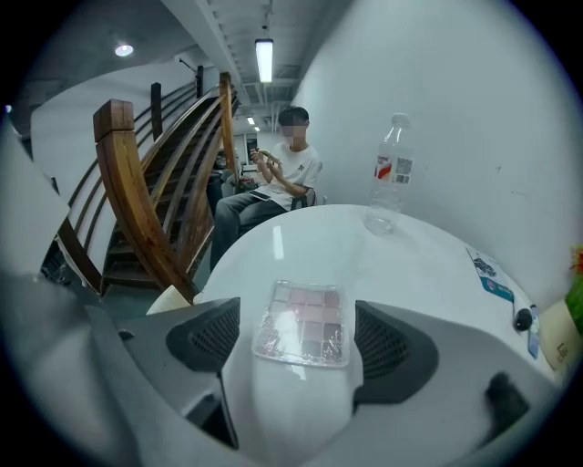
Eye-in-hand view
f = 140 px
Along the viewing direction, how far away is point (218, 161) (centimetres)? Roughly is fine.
210 centimetres
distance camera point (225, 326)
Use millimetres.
66 millimetres
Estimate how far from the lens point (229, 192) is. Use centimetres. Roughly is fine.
186 centimetres
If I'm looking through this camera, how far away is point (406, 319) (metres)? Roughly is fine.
0.05 metres
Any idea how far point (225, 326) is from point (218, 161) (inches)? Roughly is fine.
109 inches
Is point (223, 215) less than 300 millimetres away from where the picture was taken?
no
